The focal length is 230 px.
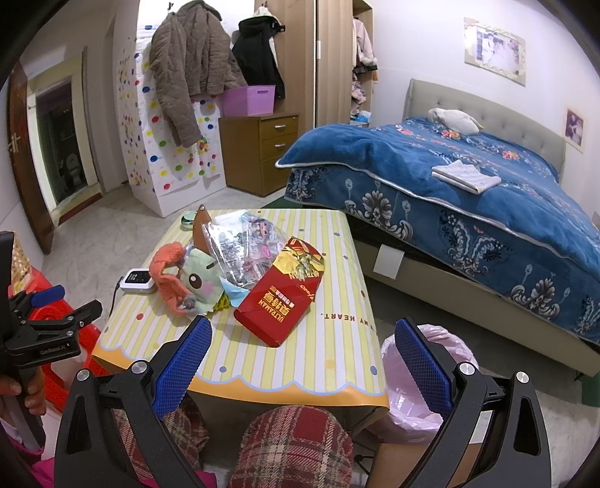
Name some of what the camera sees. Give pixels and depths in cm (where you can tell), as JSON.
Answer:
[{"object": "bed", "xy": [468, 195], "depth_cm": 46.0}, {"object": "yellow striped cloth", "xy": [337, 262], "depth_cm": 45.1}, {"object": "clear plastic bag", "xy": [243, 247]}, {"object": "orange glove", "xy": [165, 262], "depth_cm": 31.5}, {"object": "red snack wrapper", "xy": [281, 300], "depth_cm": 31.7}, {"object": "cable", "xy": [113, 298]}]

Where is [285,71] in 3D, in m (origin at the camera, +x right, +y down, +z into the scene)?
(-0.134, -1.377, 1.331)

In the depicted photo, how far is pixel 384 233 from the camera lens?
0.691 metres

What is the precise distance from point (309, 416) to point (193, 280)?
10.16 inches

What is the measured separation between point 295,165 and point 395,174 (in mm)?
296

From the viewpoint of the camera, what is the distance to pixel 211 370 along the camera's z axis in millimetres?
268

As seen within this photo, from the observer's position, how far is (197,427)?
0.916ft

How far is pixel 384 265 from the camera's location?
2.388 ft

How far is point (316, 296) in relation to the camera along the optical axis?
380 mm

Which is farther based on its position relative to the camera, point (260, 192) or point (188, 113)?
point (260, 192)

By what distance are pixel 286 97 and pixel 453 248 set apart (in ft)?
5.226

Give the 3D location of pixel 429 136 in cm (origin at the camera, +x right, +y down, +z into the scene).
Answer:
(88.3, -83.2, 128.5)

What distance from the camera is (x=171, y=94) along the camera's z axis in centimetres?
96.1

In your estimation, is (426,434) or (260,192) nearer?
(426,434)

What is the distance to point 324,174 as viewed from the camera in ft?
2.258

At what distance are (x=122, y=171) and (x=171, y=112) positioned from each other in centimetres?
194.2

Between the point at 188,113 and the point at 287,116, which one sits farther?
the point at 287,116

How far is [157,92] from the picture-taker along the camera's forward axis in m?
0.913
